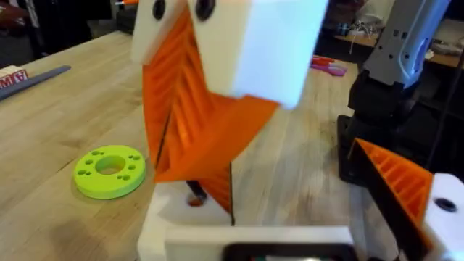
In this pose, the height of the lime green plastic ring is 2.0cm.
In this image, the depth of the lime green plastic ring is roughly 36.6cm.
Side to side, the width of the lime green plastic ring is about 8.7cm.
